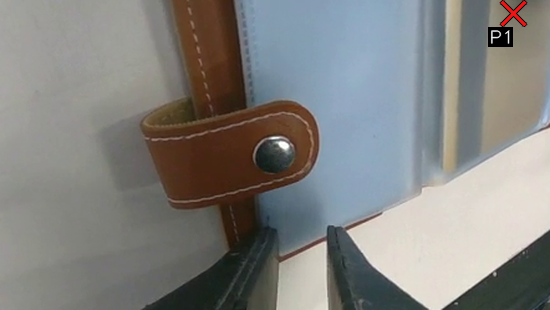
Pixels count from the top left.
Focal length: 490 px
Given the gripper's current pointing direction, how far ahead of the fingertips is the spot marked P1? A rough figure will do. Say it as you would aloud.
seven centimetres
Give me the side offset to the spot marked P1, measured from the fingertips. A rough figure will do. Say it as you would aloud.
right seven centimetres
